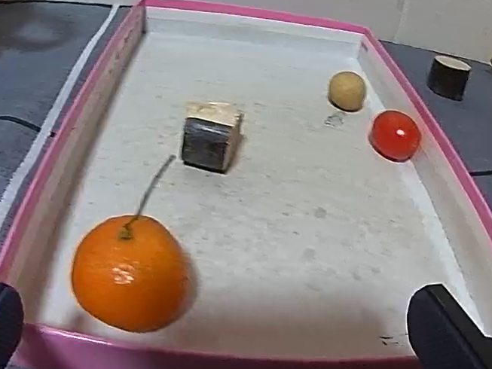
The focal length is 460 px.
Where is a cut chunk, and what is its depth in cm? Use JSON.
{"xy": [213, 133], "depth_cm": 21.0}
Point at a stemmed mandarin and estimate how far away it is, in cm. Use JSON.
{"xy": [130, 272], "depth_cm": 13.5}
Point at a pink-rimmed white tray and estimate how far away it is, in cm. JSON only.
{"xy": [272, 367], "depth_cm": 11.7}
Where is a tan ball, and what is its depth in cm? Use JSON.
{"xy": [347, 89], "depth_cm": 28.5}
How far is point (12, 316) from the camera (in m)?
0.097
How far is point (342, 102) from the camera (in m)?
0.290
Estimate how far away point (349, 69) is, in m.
0.354
